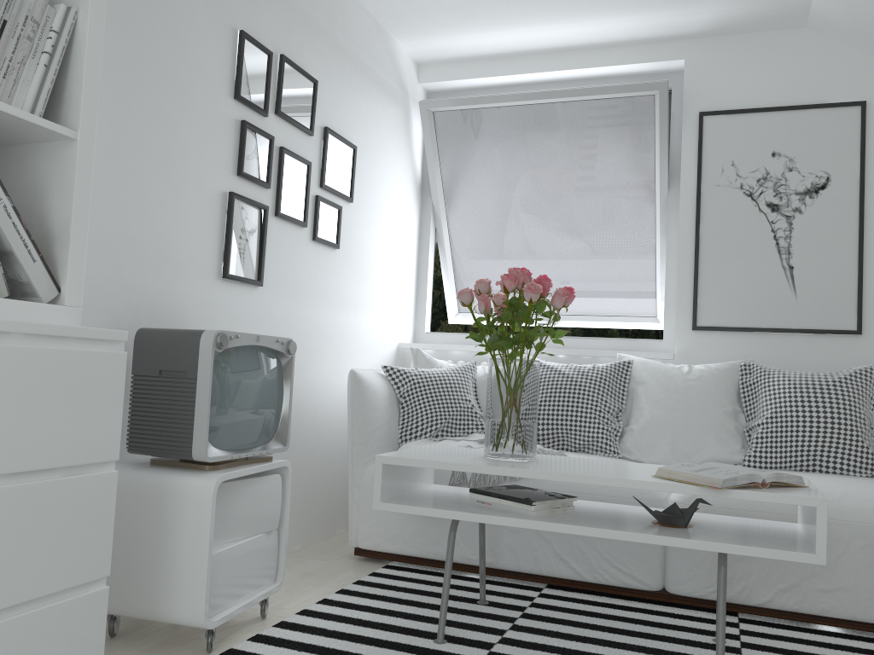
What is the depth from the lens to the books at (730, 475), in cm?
205.5
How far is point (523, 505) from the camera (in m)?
2.293
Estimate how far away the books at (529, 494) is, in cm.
230.8
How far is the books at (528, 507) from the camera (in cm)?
230.5
